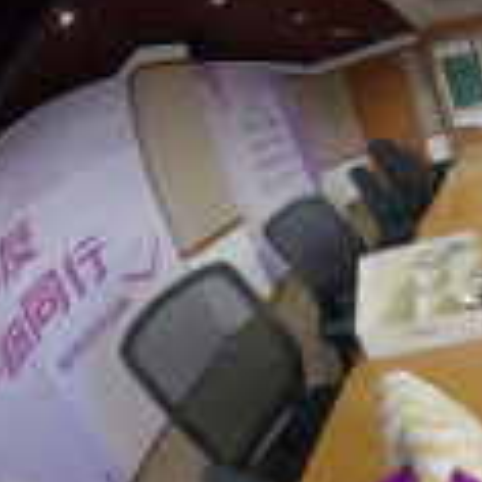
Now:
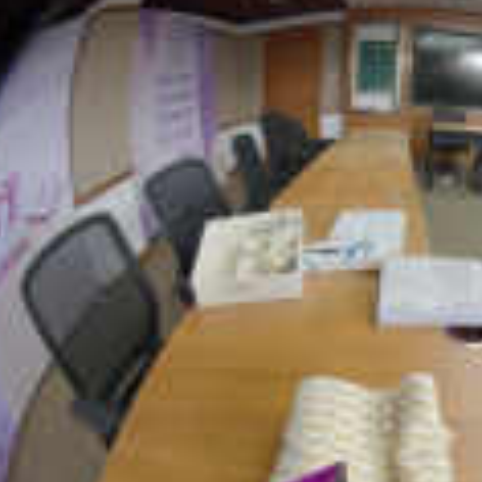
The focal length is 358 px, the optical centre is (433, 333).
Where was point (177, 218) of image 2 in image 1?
[304, 258]
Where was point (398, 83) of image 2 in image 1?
out of view
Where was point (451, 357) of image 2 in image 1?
out of view
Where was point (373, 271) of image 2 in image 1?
out of view
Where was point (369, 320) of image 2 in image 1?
out of view
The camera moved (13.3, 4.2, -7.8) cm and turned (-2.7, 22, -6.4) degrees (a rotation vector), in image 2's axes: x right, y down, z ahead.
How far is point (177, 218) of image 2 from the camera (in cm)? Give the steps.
Match in image 1: (304, 258)
Lens distortion: too large to triangulate
Depth ~ 108.4 cm
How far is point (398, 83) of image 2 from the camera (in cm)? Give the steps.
Match in image 1: out of view, so can't triangulate
Depth ~ 448.0 cm
